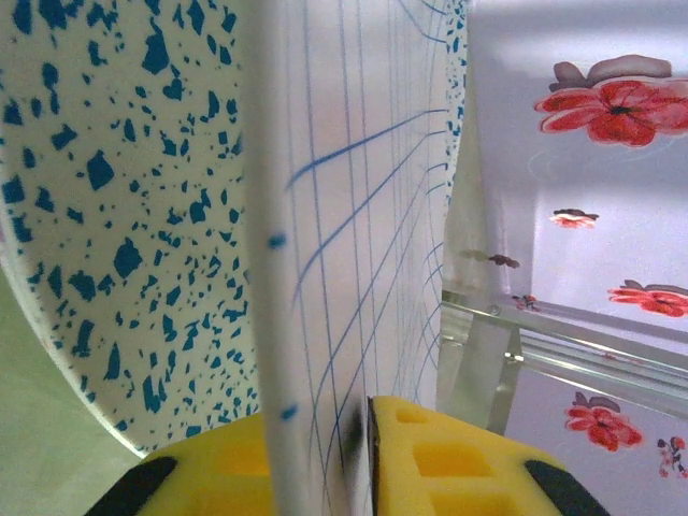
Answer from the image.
Q1. How far is the speckled plate near (123, 215) from where the fingertips are? Answer in a sentence.
A1. The speckled plate near (123, 215) is 62 millimetres away.

